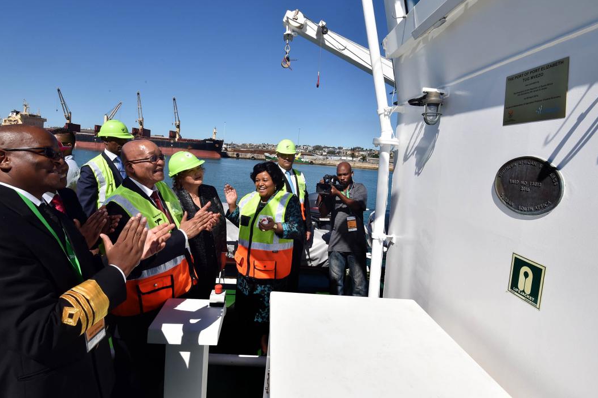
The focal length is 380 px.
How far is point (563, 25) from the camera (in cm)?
100.1
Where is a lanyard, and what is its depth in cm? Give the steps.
Position in the image: (62, 246)
Edge pixels: (18, 193), (83, 278)
Size in the image = sqrt((83 - 18)^2 + (278 - 193)^2) = 107 px
True size ≈ 30.3 cm
Depth = focal length * true size / size in the image = 380 * 30.3 / 107 = 107.6 cm
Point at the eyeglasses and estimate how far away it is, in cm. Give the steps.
Position in the image: (40, 152)
Edge pixels: (3, 149), (63, 155)
Size in the image = sqrt((63 - 3)^2 + (155 - 149)^2) = 60 px
True size ≈ 16.9 cm
Depth = focal length * true size / size in the image = 380 * 16.9 / 60 = 107.0 cm
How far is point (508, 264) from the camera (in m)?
1.051
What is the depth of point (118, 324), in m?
1.192
